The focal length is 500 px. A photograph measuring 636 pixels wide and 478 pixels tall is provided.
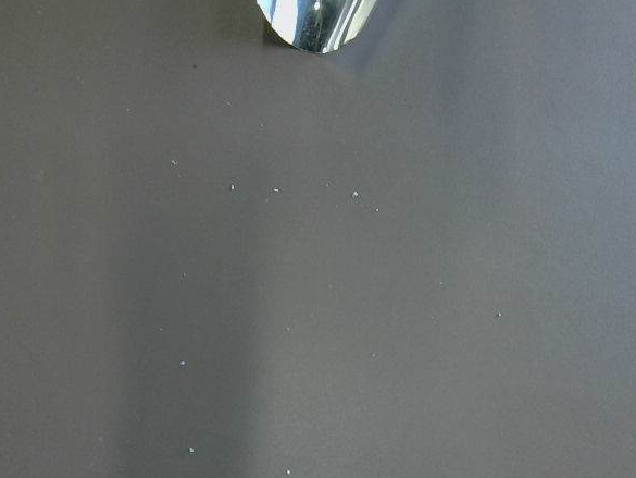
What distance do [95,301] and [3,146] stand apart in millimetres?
121

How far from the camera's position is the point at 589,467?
1.077 ft

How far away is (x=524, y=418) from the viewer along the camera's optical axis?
0.329m

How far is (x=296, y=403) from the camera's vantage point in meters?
0.335

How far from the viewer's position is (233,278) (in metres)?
0.335

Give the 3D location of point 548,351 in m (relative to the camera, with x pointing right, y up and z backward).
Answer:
(0.150, -0.073, -0.328)

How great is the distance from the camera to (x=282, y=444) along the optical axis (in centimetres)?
33.6

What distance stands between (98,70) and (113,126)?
0.039m

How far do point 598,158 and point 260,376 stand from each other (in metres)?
0.263

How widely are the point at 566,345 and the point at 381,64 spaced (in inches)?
8.65

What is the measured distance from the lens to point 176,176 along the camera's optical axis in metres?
0.335

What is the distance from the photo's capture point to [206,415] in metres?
0.337

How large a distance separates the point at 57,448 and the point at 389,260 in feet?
0.847

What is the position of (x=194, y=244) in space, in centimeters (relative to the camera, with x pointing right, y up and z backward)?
(-8.3, -0.4, -33.5)

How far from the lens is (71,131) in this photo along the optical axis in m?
0.337

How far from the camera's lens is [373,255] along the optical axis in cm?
33.1

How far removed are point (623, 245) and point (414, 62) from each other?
0.591ft

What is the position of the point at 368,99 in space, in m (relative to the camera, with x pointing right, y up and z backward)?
(0.033, 0.091, -0.329)
